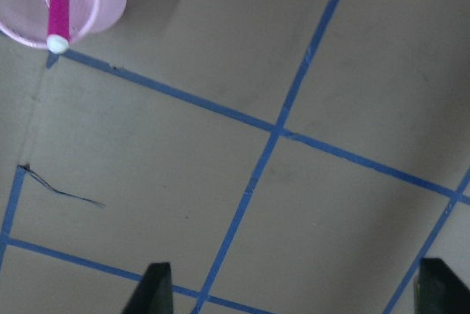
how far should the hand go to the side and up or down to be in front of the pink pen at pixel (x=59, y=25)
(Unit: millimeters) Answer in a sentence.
The offset is 168 mm left and 114 mm up.
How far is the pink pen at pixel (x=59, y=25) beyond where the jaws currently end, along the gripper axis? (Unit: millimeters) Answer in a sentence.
It's 165 mm.
